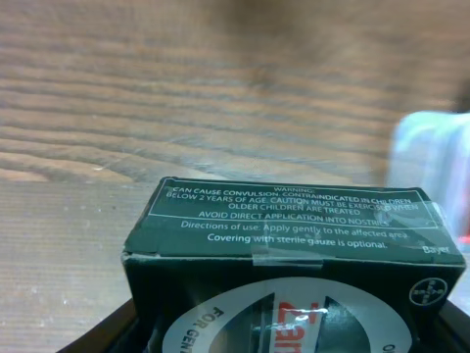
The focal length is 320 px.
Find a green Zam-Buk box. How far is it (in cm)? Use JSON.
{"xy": [275, 268], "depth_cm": 5.7}
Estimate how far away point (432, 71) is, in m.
0.226
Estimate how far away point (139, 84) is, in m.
0.217
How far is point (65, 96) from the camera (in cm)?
21.6
